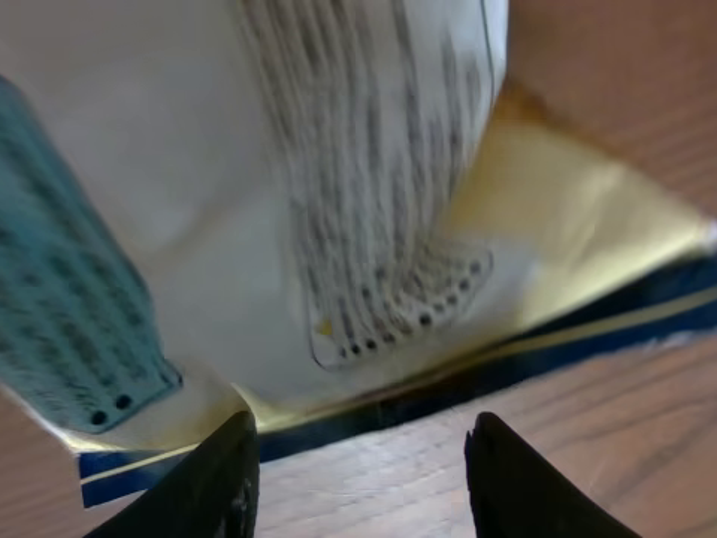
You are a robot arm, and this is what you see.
Report the depth value at pixel (405, 311).
12.3 centimeters
Pixel (389, 189) — depth?
11.0 centimeters
What's the distance from my viewpoint to pixel (640, 121)?
11.8 centimeters
Depth to pixel (329, 87), please.
10.0 centimeters
What's the depth of pixel (556, 446) in this frame?
15.2 centimeters
Tell me how far into the scene pixel (63, 339) sits, measured from the camera.
10.6 centimeters
Guess how far pixel (127, 178) is from the lens.
9.7 centimeters
